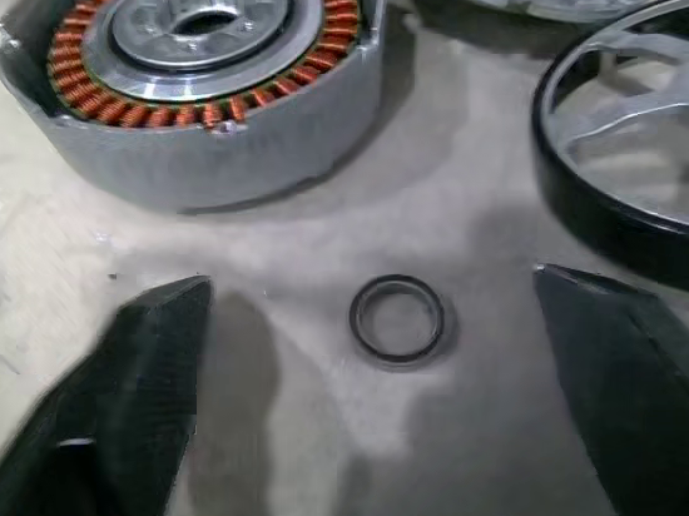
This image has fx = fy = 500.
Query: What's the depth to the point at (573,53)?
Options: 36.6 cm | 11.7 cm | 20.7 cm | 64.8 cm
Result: 11.7 cm
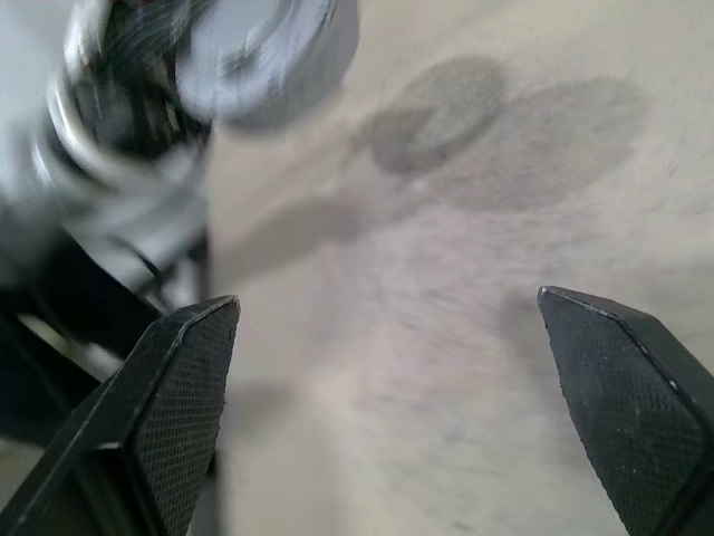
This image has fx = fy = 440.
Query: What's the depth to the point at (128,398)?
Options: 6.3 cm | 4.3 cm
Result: 6.3 cm
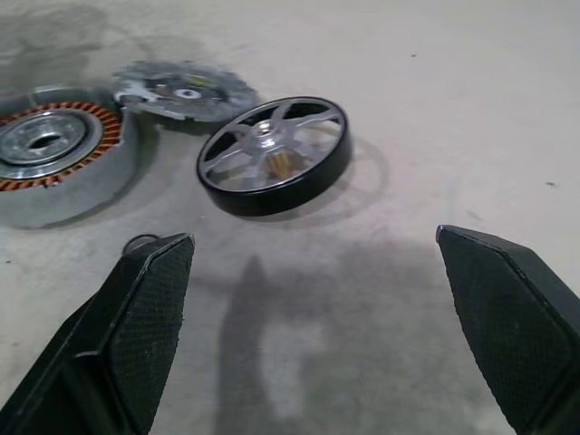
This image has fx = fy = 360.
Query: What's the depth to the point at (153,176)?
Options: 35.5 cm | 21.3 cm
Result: 21.3 cm
